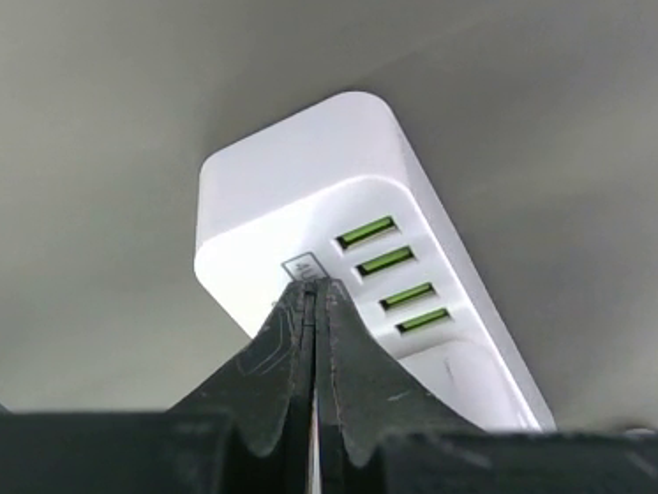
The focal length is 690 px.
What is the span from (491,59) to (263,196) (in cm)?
5.9

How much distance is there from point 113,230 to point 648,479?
15.5cm

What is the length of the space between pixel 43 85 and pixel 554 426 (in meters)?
0.201

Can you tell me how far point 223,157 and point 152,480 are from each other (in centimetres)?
12.7

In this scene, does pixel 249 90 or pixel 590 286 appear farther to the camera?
pixel 590 286

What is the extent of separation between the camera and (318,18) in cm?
13.9

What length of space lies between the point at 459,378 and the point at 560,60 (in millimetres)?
75

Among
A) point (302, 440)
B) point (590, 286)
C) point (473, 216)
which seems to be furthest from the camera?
point (590, 286)

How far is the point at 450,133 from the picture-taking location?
0.162m

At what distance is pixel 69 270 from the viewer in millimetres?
179

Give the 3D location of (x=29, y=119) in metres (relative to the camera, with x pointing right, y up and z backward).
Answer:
(-0.066, 0.028, -0.148)

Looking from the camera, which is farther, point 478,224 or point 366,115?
point 478,224

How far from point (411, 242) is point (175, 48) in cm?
6.4

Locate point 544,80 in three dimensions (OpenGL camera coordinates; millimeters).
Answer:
(49, 38, -155)

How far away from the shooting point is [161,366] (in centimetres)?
20.8

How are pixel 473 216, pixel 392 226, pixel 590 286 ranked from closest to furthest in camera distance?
pixel 392 226
pixel 473 216
pixel 590 286

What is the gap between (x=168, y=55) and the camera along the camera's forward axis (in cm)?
14.1

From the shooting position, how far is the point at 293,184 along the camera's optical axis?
139 mm

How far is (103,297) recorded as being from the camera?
18.6 centimetres

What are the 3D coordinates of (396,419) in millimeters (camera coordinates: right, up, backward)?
(7, -19, -79)

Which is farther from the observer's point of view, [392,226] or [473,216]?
[473,216]

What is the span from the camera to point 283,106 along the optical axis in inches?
6.00

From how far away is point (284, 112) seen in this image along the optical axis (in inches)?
6.03
